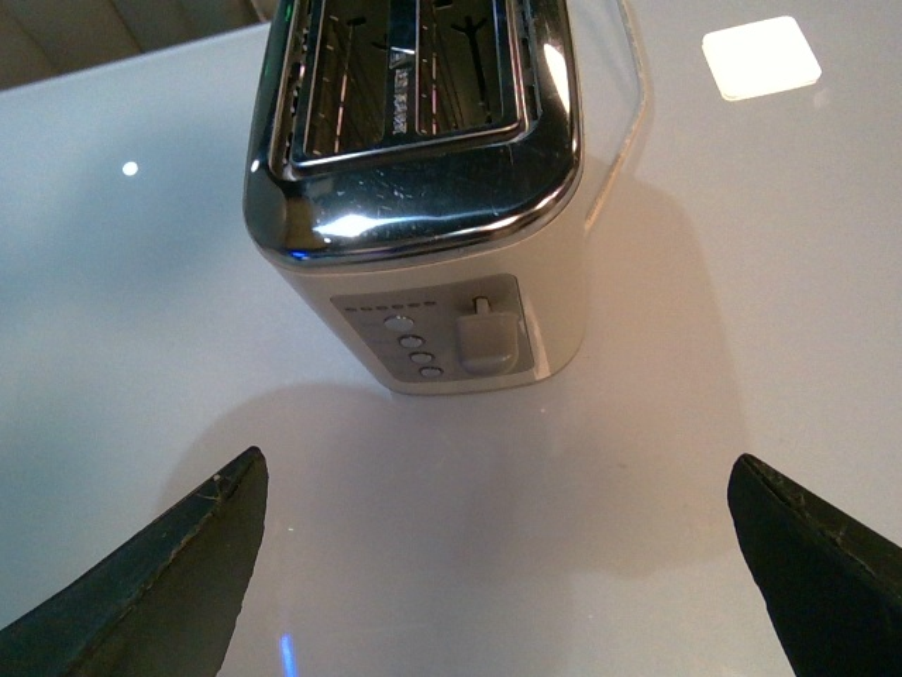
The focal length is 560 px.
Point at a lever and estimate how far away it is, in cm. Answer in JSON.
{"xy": [486, 339], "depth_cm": 25.4}
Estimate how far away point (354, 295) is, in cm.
24.0
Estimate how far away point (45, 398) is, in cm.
46.3
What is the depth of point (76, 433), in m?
0.44
